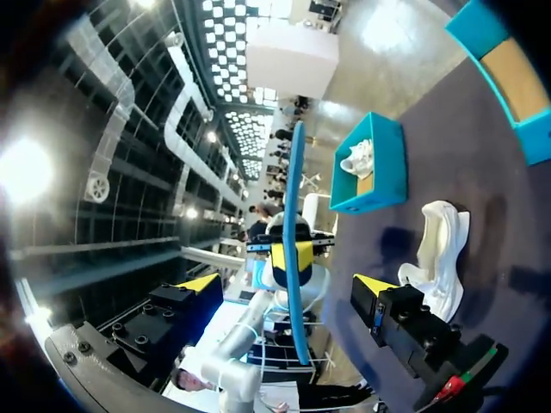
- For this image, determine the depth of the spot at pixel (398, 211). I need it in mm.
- The spot at pixel (398, 211) sits about 522mm away.
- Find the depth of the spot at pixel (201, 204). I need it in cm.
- Maybe 713.1cm.
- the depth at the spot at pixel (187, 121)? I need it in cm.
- The spot at pixel (187, 121) sits about 524.2cm away.
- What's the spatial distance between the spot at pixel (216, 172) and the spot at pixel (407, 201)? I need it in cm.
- Looks like 811.1cm.
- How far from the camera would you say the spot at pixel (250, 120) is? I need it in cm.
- Roughly 703.1cm.
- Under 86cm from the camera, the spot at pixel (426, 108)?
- Yes.
